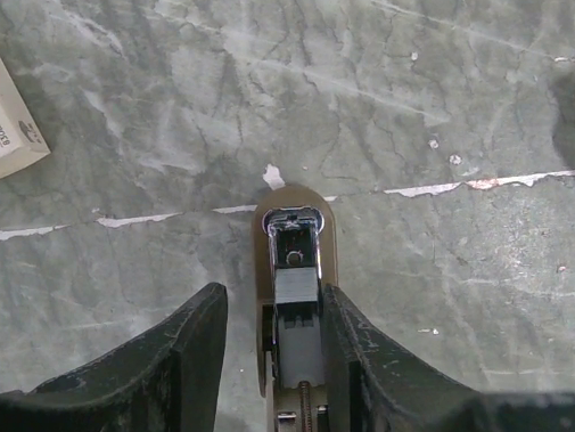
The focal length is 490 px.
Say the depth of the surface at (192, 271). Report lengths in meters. ~0.171 m
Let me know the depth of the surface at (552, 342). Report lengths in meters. ~0.167 m
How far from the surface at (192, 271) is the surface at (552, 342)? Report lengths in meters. ~0.127 m
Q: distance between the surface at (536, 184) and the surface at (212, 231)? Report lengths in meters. ~0.110 m
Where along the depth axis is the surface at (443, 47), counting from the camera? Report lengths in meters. ~0.160 m
